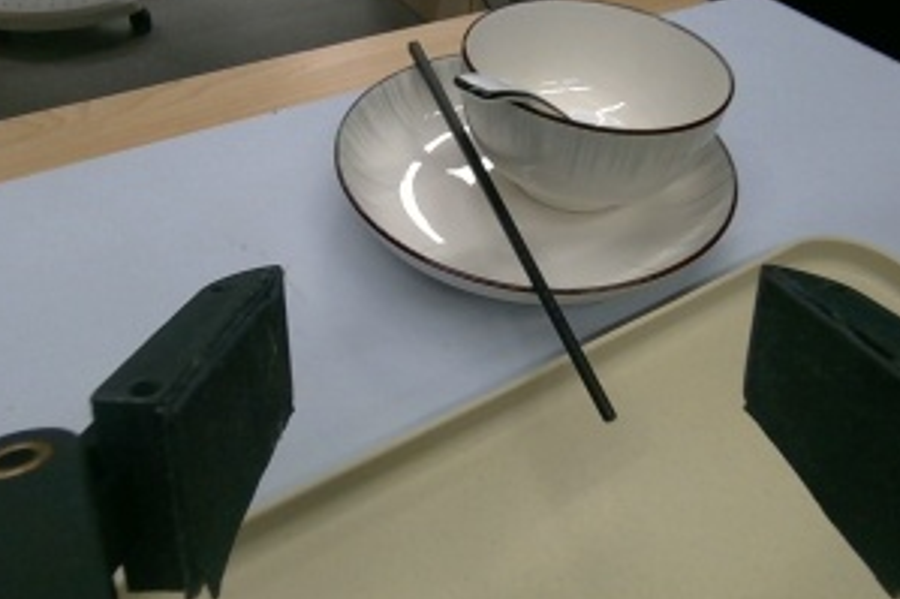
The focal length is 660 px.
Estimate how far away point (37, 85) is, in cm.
143.7
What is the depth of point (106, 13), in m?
1.54
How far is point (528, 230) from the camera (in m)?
0.29
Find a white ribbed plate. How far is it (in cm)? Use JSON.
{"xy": [603, 251], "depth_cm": 28.5}
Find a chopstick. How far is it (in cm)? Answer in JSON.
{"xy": [413, 46], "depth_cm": 34.2}
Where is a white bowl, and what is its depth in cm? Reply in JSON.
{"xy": [630, 73], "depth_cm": 31.5}
